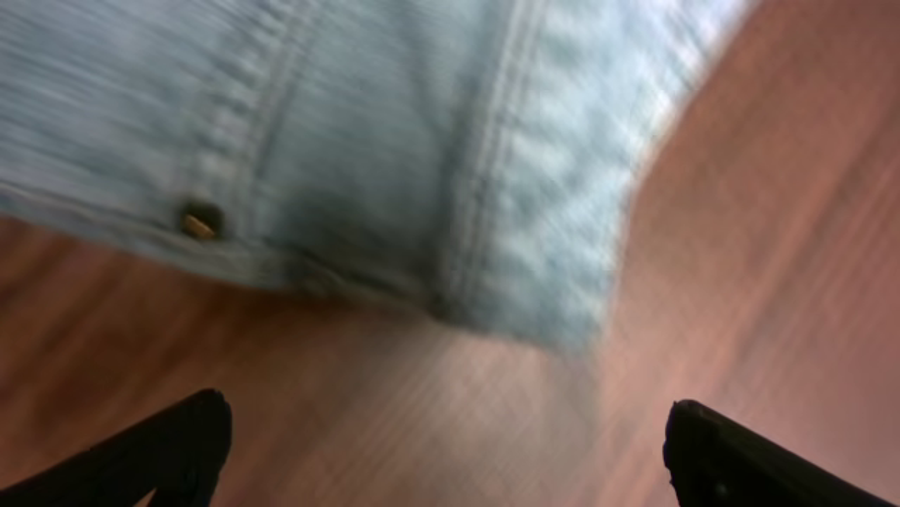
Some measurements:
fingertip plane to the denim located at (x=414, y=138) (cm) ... 4.7
